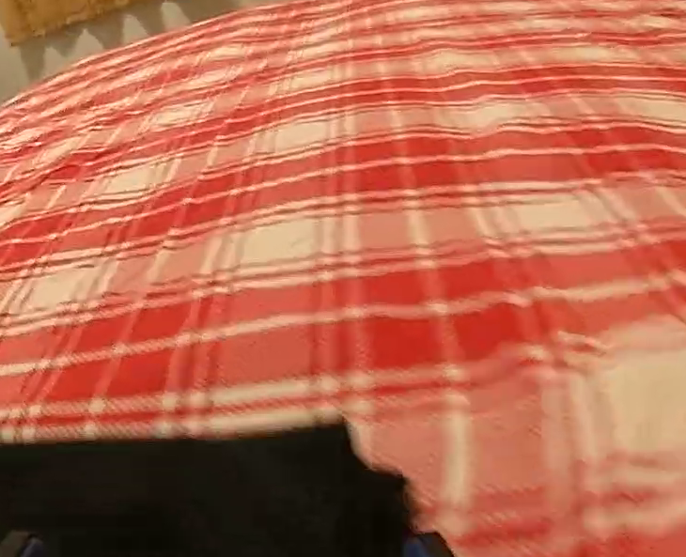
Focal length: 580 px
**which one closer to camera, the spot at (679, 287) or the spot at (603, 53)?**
the spot at (679, 287)

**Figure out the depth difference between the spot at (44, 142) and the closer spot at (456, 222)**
385 mm

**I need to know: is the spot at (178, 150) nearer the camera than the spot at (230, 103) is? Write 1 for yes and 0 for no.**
1

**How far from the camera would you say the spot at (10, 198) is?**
553 mm

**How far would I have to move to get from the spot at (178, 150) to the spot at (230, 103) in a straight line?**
121 mm

